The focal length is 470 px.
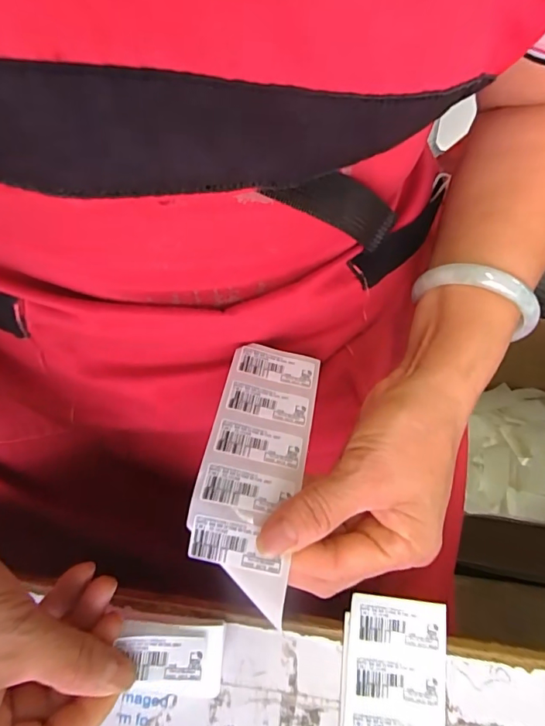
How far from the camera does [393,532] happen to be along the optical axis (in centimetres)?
21.8

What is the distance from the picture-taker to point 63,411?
0.30 meters

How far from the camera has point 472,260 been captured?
0.855 ft

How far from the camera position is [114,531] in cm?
37.4

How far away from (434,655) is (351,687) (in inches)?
1.87

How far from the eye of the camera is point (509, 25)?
176 millimetres

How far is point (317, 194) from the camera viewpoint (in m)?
0.22

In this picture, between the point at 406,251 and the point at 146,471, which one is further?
the point at 146,471

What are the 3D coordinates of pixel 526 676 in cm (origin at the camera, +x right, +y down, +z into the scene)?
(13.6, 16.8, 25.0)

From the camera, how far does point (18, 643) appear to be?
0.616 ft

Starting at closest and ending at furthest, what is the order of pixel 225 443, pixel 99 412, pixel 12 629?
pixel 12 629, pixel 225 443, pixel 99 412

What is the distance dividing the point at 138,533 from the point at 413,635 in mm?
224

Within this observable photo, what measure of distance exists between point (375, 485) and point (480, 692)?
143mm

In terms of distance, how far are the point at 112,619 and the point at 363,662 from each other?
0.13 m

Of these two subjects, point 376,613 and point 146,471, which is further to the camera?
point 146,471

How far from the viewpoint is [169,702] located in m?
0.25

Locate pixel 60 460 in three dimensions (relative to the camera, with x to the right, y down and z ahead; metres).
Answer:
(-0.162, 0.075, 0.357)

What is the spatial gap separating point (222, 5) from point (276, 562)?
21.2cm

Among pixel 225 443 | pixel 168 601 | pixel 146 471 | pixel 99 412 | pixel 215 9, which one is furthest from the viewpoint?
pixel 146 471

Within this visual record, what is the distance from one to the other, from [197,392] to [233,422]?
4.2 cm

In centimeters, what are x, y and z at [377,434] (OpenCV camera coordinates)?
(4.8, 3.3, 21.3)

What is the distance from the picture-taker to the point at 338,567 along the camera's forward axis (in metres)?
0.21
